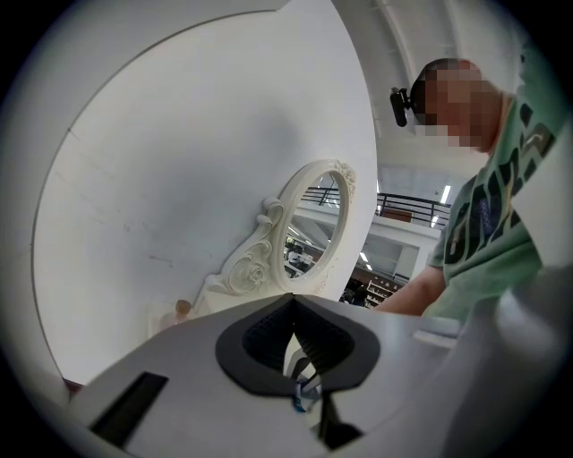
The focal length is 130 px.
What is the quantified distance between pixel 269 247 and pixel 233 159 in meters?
0.285

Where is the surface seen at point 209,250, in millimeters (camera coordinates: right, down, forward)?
(-220, 65, 346)

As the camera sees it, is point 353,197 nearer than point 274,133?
No

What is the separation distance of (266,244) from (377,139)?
5780mm

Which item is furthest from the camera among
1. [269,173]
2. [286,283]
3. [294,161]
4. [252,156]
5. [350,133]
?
[350,133]

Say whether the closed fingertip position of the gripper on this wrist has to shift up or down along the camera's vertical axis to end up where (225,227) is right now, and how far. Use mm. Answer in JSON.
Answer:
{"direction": "up", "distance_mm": 54}

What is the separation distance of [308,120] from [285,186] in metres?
0.308

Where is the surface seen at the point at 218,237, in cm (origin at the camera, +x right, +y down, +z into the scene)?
(-19.6, 2.7, 35.7)

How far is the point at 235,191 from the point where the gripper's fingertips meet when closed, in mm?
336

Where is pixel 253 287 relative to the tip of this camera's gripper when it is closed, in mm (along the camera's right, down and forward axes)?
(-125, 149, 318)

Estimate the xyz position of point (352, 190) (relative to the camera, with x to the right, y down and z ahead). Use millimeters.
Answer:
(374, -222, 733)

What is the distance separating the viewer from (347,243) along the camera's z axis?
92.7cm

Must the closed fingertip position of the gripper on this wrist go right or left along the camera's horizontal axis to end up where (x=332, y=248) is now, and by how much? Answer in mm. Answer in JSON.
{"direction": "right", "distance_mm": 265}

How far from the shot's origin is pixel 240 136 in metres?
0.325

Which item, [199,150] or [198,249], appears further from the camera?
[198,249]

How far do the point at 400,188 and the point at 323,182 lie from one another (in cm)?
551.1

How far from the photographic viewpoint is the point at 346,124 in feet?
2.160

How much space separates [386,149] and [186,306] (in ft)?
19.444

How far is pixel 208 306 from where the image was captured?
12.17 inches

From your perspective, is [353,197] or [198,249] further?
[353,197]

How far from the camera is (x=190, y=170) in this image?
0.267 m

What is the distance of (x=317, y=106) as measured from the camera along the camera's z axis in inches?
18.76

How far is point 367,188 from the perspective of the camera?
1.089 metres

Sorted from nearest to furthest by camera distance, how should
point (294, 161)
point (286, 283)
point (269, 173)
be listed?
point (269, 173) → point (294, 161) → point (286, 283)

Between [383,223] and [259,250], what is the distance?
3.790m

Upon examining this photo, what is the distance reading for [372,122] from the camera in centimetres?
98.7

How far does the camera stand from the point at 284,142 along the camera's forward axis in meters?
0.425
